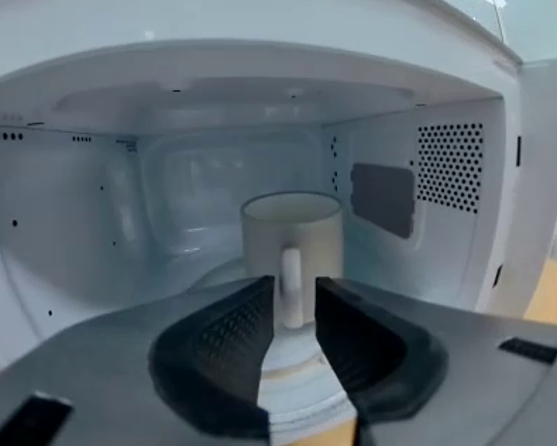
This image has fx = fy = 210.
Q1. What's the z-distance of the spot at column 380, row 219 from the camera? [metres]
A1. Depth: 0.223 m.

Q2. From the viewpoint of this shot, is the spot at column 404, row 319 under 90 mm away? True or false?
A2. true

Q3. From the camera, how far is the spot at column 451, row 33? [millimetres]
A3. Depth: 49 mm.

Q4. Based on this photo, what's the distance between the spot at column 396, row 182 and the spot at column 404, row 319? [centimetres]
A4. Close to 15.9 cm.

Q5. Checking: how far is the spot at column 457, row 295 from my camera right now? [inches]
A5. It's 5.6 in away.

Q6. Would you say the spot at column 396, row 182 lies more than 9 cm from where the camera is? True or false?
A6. true

